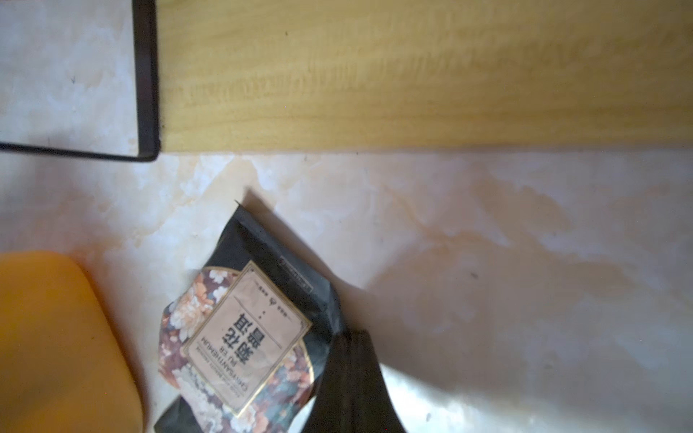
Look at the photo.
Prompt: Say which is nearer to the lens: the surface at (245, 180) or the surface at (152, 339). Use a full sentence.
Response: Comparing the surface at (245, 180) with the surface at (152, 339), the nearer to the camera is the surface at (245, 180).

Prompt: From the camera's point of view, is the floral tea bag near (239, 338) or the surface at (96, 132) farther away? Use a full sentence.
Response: Between the surface at (96, 132) and the floral tea bag near (239, 338), the one lying at greater depth is the surface at (96, 132).

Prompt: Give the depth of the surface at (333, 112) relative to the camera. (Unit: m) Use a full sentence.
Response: From the viewpoint of this photo, the surface at (333, 112) is 0.086m away.

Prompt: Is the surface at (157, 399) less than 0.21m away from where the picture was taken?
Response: yep

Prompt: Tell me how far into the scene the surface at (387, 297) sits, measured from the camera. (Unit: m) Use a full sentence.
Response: The camera sees the surface at (387, 297) at a depth of 0.094m.

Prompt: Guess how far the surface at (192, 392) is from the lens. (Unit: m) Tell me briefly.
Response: The surface at (192, 392) sits 0.103m from the camera.

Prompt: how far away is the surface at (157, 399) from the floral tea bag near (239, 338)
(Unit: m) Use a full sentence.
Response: The real-world distance between the floral tea bag near (239, 338) and the surface at (157, 399) is approximately 0.100m.

